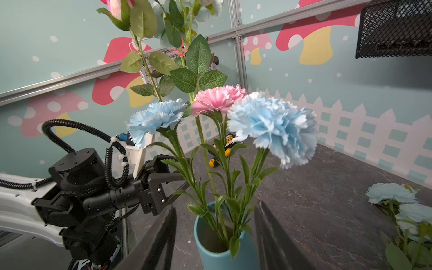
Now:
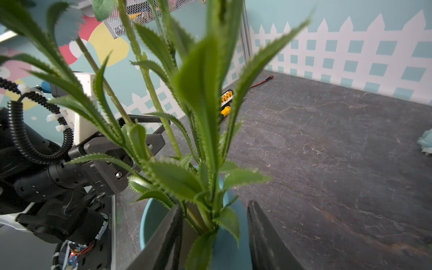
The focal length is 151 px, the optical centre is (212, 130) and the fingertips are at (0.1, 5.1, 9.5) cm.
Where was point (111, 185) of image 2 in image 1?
[157, 207]
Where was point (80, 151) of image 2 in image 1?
[142, 184]
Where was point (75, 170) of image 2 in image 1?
[128, 195]
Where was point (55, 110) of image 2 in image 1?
[124, 152]
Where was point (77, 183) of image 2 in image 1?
[125, 205]
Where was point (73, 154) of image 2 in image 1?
[136, 184]
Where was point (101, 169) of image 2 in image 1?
[154, 196]
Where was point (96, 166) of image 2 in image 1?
[151, 193]
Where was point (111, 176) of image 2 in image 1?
[159, 201]
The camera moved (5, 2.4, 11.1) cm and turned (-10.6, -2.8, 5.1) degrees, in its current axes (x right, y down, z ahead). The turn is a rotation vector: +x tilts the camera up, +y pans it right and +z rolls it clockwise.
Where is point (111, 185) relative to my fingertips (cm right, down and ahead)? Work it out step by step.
In image 1: (157, 207)
Lens distortion: small
With the camera's turn undone = (157, 207) rotated by (10.6, 2.8, -5.1) degrees = (174, 177)
Shift in x = 174 - 111 = 63 px
Pixels from centre = 174 - 212 = -38 px
Depth = (focal length · move right - pixels from centre · move ahead) / shift = (151 · 5 - (-38) · 11.1) / 63 = (755 - (-421.8)) / 63 = 1176.8 / 63 = 18.7 cm
Right of the camera ≈ -12.6 cm
Down from the camera ≈ 6.3 cm
From the fingertips = (right, down, depth) - fingertips = (-12.6, 6.3, 18.7) - (0.1, 5.1, 9.5) = (-12.7, 1.2, 9.2) cm
Between the fingers? no
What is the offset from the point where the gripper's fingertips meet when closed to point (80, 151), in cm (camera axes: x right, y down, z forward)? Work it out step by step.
In image 1: (142, 184)
Lens distortion: small
With the camera's turn undone = (142, 184) rotated by (10.6, 2.8, -5.1) degrees = (157, 159)
Shift in x = 157 - 80 = 77 px
Pixels from centre = 157 - 212 = -55 px
Depth = (focal length · move right - pixels from centre · move ahead) / shift = (151 · 5 - (-55) · 11.1) / 77 = (755 - (-610.5)) / 77 = 1365.5 / 77 = 17.7 cm
Right of the camera ≈ -15.4 cm
Down from the camera ≈ 2.2 cm
From the fingertips = (right, down, depth) - fingertips = (-15.4, 2.2, 17.7) - (0.1, 5.1, 9.5) = (-15.5, -2.9, 8.2) cm
Between the fingers? no
